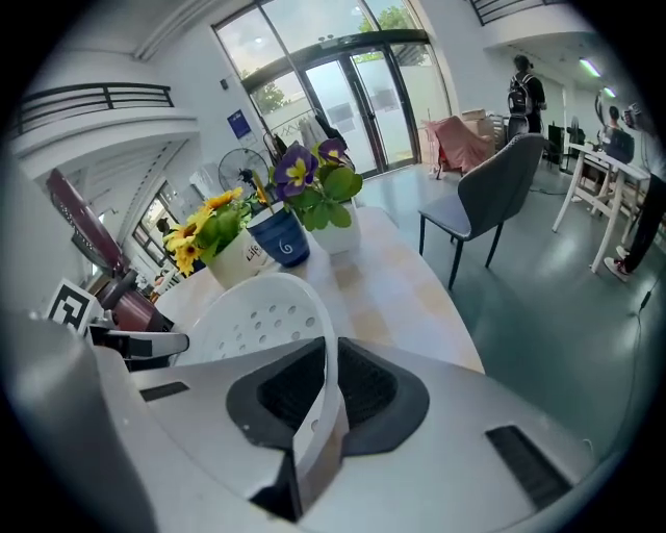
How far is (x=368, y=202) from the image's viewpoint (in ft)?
6.790

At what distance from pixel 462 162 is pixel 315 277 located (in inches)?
86.89

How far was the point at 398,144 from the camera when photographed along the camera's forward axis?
2.403 m

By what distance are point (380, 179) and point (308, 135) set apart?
1.421 meters

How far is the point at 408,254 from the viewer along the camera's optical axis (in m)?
0.175

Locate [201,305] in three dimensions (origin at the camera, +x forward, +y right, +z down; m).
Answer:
(0.283, -0.289, 0.092)

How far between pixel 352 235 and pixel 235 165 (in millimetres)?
2796

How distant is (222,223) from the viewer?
21.8cm

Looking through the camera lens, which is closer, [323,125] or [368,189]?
[323,125]

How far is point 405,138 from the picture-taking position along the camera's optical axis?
233.3 centimetres

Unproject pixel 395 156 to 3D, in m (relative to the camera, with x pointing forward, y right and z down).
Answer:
(2.553, 1.218, -2.054)

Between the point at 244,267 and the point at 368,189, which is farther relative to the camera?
the point at 368,189

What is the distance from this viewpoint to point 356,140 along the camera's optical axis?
93.96 inches

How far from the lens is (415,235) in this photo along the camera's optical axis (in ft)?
4.179

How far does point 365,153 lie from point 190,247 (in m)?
3.203

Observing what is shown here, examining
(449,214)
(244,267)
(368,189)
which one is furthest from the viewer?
(368,189)

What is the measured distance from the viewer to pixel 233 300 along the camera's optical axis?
166mm

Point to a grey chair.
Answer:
(489,198)
